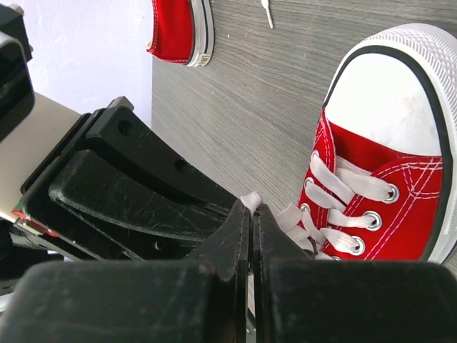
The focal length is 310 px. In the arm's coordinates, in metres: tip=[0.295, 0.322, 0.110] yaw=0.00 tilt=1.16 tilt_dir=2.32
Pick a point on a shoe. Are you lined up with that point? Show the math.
Shoe: pixel (394, 182)
Spot straight below the gripper: (318, 196)
Offset right in the image ~ 0.040 m
Offset up in the image ~ 0.013 m
Image right, in the arm's axes = (cos(yaw), sin(yaw)) = (cos(0.00), sin(0.00)) = (1.000, 0.000)
Image up, in the arm's axes = (-sin(yaw), cos(yaw)) = (0.000, 1.000)
Move = offset right * image right + offset up * image up = 0.040 * (1.000, 0.000) + 0.013 * (0.000, 1.000) = (0.040, 0.013) m
Target = tip + move = (0.295, 0.322) + (0.040, 0.013) = (0.335, 0.335) m
Length of the move = sqrt(0.040**2 + 0.013**2) = 0.042 m
Lined up (within 0.02 m)? 0.042 >= 0.02, so no
